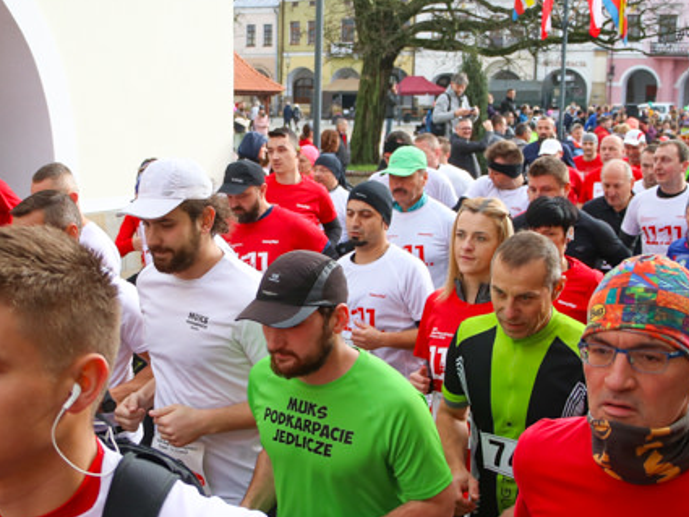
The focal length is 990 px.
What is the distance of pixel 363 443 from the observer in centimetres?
339

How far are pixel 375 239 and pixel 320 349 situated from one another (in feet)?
9.01

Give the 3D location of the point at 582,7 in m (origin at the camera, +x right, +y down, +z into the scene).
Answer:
(6.34, -6.67, 26.76)

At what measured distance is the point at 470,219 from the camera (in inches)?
204

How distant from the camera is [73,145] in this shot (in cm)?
1179

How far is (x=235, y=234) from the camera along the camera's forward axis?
7.18 m

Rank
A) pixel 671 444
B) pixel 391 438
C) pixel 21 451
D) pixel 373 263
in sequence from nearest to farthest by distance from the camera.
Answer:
pixel 21 451
pixel 671 444
pixel 391 438
pixel 373 263

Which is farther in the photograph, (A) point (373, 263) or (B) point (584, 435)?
(A) point (373, 263)

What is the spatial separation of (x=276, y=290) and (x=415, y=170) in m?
4.20

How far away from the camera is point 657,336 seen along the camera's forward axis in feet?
7.33

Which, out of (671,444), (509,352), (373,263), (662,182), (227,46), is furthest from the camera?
(227,46)

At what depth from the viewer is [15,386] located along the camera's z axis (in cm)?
163

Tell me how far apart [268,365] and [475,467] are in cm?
104

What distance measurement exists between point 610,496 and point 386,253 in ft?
12.8

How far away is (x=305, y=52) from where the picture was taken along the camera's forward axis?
7881 centimetres

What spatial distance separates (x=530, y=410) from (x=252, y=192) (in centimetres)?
369

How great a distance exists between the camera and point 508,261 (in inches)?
153

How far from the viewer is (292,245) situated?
711 centimetres

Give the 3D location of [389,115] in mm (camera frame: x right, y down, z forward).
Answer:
(1666, -5213, 36681)

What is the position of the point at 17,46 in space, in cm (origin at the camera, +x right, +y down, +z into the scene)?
(-362, -234, 1109)

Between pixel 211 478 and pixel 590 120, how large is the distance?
37.1 m

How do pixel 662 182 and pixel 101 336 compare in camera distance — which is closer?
pixel 101 336

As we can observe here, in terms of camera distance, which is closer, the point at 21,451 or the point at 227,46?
the point at 21,451
